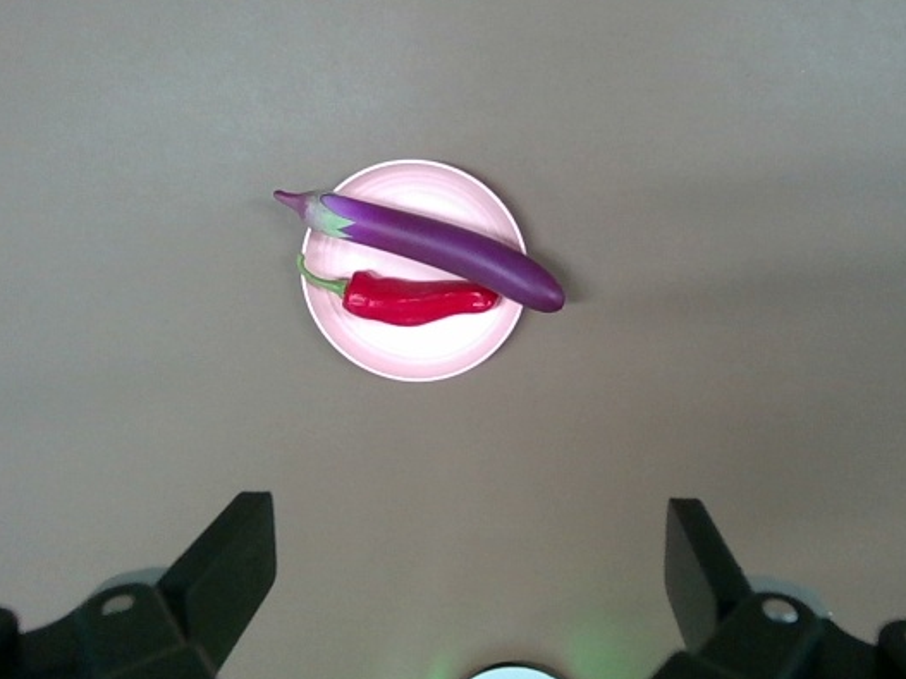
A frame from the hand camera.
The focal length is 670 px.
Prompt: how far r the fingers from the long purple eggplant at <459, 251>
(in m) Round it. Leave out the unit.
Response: 0.39

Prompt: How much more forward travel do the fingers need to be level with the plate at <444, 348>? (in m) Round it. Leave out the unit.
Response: 0.45

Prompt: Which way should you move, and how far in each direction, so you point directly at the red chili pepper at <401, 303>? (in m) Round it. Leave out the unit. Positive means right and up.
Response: -0.09, 0.01

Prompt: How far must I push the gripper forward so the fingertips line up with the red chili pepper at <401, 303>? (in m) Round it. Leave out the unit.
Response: 0.41

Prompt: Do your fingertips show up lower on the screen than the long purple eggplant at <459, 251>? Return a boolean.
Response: true

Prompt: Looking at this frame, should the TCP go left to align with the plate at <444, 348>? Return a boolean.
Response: true

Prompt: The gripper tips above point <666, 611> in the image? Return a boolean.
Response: true

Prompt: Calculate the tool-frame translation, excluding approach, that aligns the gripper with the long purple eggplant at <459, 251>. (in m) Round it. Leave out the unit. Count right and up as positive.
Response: -0.03, 0.06

